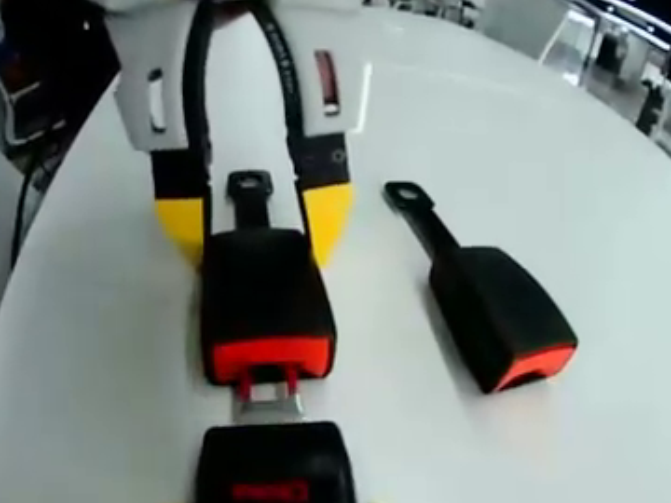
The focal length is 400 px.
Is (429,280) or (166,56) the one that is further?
(429,280)

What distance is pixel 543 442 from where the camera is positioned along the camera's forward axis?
144 millimetres

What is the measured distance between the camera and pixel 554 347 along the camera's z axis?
146 mm

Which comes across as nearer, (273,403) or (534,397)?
(273,403)

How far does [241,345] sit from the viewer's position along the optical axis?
12.8cm

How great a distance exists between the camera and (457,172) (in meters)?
0.304

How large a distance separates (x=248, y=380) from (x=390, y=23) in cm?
111.6

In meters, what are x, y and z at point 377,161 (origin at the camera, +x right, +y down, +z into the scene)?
(0.033, -0.069, 0.295)

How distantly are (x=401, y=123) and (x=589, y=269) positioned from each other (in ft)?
0.686

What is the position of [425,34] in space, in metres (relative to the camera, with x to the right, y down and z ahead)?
(0.258, -0.579, 0.913)

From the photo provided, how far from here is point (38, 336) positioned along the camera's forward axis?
144 millimetres

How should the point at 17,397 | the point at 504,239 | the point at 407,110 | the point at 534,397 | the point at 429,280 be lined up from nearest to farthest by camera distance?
the point at 17,397
the point at 534,397
the point at 429,280
the point at 504,239
the point at 407,110

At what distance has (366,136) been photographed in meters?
0.327

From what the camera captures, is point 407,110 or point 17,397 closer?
point 17,397

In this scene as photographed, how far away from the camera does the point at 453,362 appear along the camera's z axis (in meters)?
0.168

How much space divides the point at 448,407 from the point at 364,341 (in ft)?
0.152

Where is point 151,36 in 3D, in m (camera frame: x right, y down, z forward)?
(-0.059, -0.082, 0.116)

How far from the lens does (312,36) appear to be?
0.432ft

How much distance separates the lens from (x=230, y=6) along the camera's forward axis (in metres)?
0.131

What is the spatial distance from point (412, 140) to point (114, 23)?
0.267m

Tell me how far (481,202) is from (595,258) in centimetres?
10.2

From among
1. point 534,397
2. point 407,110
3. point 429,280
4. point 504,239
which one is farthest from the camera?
point 407,110

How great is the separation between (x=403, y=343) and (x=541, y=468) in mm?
86
